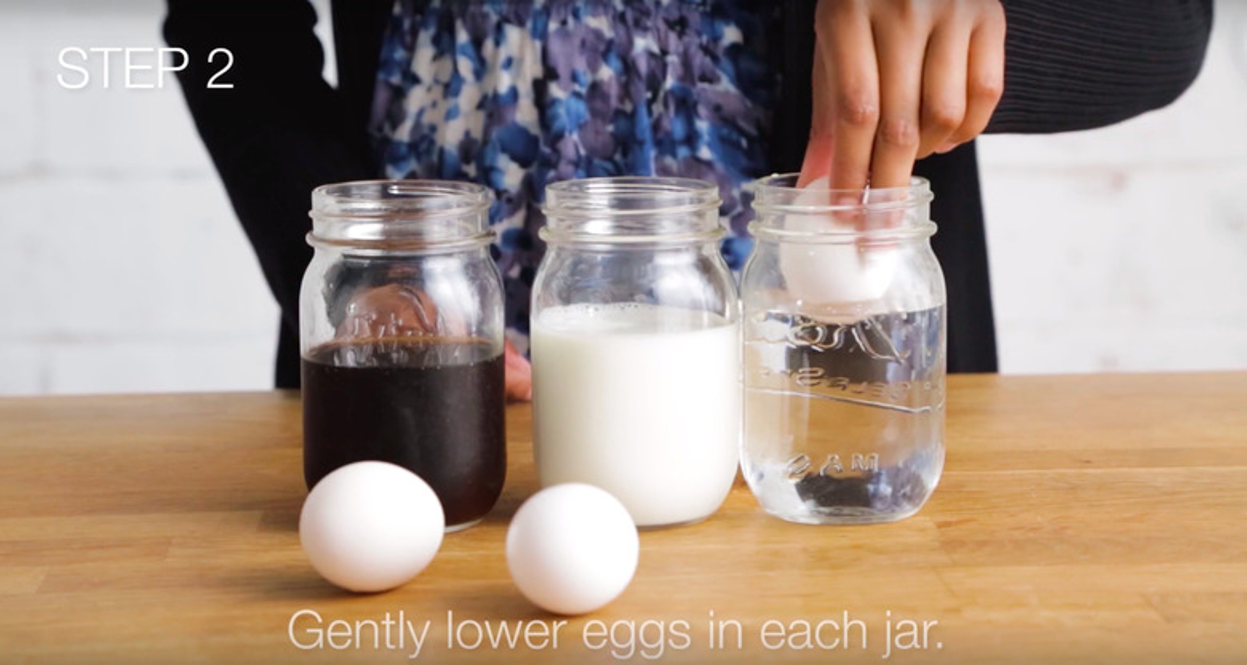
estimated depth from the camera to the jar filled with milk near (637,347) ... 82.5 centimeters
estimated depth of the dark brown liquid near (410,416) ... 83.1 centimeters
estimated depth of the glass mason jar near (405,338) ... 84.9 centimeters
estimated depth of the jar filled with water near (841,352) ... 84.2 centimeters
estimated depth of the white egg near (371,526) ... 76.6 centimeters
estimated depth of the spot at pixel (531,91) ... 111.4 centimeters
